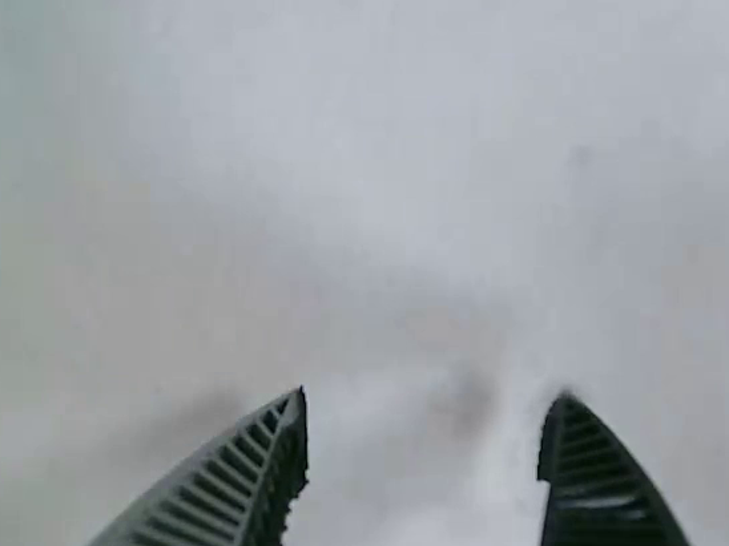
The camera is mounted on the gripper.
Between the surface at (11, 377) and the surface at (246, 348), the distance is 5.3 cm.
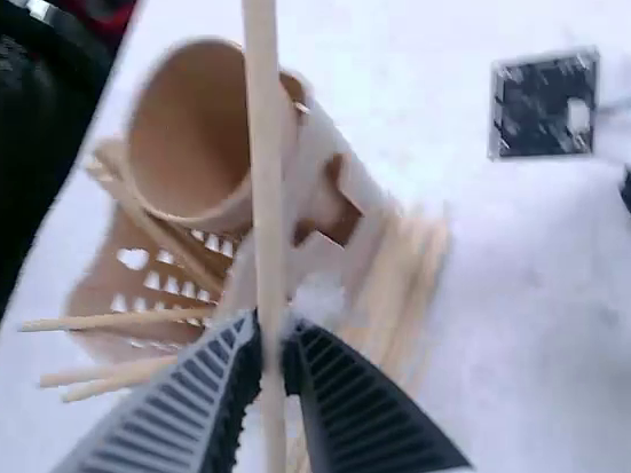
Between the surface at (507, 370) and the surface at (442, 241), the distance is 8.4 cm.
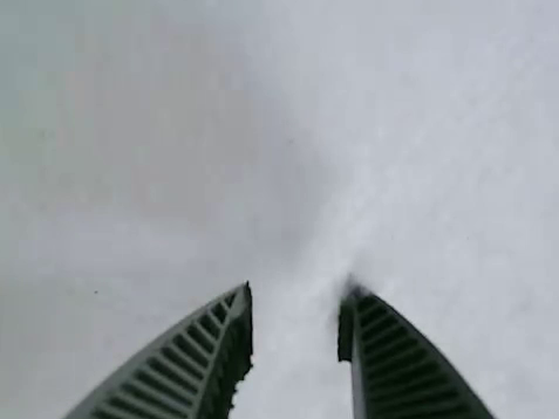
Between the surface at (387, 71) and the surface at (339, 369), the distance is 8.5 cm.
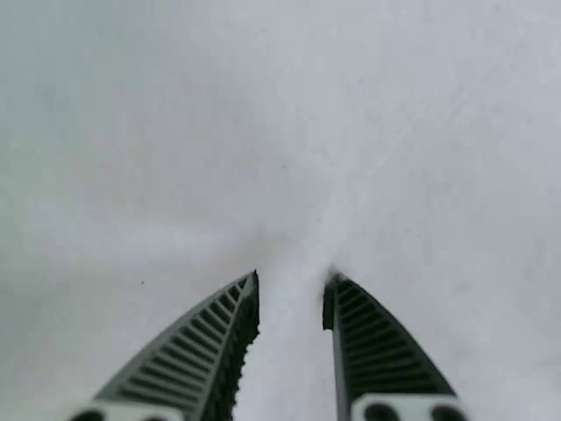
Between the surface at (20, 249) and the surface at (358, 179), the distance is 12.2 cm.
